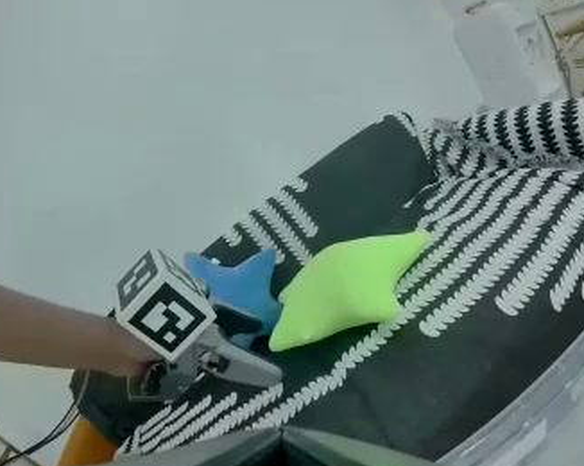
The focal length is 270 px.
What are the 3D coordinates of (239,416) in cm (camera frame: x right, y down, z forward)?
(-11.5, 39.1, 49.3)

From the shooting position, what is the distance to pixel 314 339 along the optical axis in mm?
500

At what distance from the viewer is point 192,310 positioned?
0.23 meters

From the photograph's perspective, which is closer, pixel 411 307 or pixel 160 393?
pixel 160 393

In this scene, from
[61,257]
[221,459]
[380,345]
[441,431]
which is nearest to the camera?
[221,459]

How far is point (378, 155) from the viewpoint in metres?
0.94

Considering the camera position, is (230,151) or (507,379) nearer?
(507,379)

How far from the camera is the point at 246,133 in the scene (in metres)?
0.89

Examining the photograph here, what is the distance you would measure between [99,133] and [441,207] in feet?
3.43

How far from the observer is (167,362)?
0.24m

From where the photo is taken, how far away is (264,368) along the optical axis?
272mm

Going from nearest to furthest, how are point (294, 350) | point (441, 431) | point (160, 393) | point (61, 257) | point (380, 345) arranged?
1. point (160, 393)
2. point (441, 431)
3. point (380, 345)
4. point (294, 350)
5. point (61, 257)

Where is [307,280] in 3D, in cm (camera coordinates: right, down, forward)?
(3.2, 9.7, 56.0)

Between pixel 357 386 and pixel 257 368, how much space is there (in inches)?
9.57

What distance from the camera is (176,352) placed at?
0.744 feet

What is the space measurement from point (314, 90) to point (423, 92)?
48.3 centimetres

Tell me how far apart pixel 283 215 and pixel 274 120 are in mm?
323

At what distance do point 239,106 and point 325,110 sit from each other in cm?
29.1

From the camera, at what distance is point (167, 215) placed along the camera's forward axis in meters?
0.83

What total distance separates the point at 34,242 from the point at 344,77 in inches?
47.06

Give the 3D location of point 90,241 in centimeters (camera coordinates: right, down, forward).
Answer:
(-64.2, -0.3, 76.6)

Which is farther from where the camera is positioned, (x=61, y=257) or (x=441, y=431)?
(x=61, y=257)

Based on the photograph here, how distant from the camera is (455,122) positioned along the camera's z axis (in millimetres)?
836
